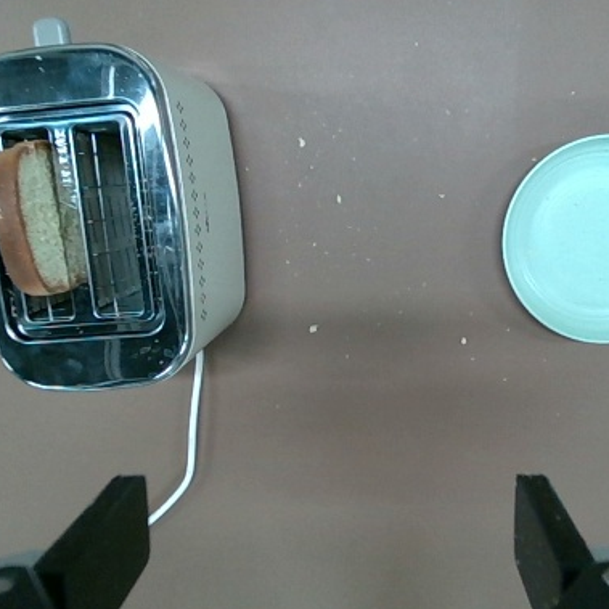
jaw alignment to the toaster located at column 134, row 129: 155 millimetres to the left and 124 millimetres up.
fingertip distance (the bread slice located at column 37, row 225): 332 millimetres.
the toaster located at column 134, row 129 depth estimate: 429 millimetres.
